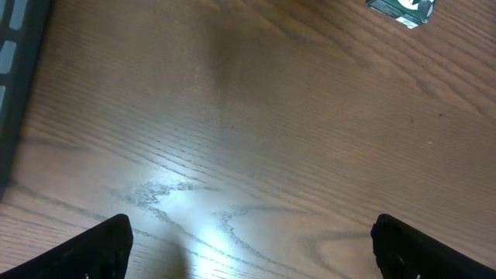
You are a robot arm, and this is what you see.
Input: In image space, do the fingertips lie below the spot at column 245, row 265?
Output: no
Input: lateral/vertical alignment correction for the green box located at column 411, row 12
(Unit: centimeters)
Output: 16.7 cm to the right, then 7.8 cm up
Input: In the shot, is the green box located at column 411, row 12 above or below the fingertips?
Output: above
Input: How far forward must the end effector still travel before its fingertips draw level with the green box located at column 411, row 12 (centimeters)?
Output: 22.0 cm
